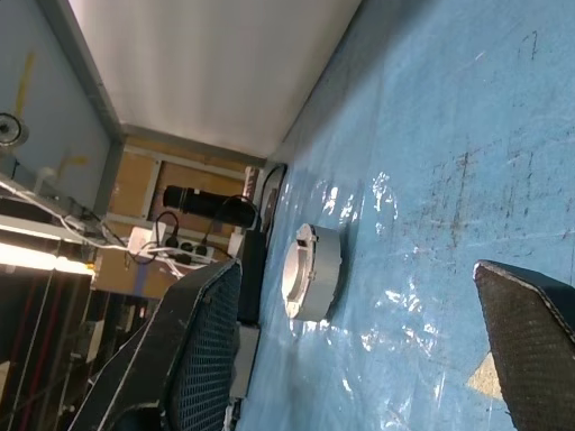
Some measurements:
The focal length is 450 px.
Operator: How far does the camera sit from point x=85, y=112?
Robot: 35.2 in
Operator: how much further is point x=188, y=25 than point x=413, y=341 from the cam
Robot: 18.1 in
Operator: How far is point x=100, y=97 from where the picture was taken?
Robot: 35.8 in
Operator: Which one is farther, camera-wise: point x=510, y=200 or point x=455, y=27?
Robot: point x=455, y=27
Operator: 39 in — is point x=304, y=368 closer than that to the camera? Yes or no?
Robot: yes
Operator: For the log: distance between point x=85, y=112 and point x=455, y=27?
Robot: 30.7 in
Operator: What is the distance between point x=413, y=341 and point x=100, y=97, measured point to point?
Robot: 33.4 in
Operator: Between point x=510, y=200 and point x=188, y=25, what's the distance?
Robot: 25.4 in
